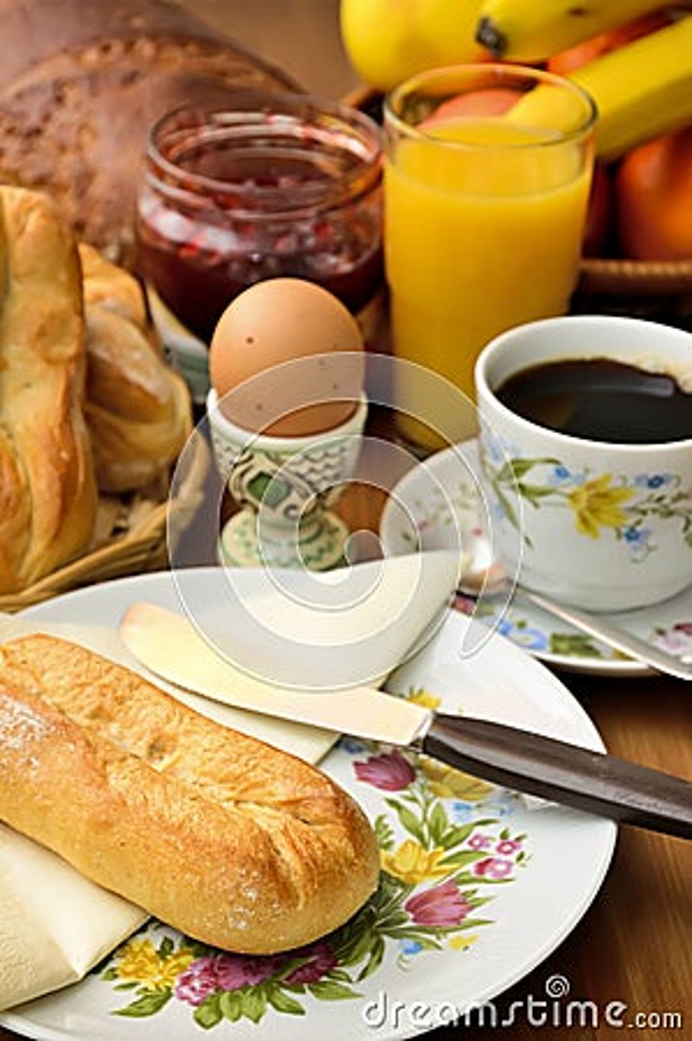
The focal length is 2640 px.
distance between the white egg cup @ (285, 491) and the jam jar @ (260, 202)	11.3 cm
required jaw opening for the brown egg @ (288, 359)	4.6 cm
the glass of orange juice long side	12.4 cm
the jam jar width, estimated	8.2 cm
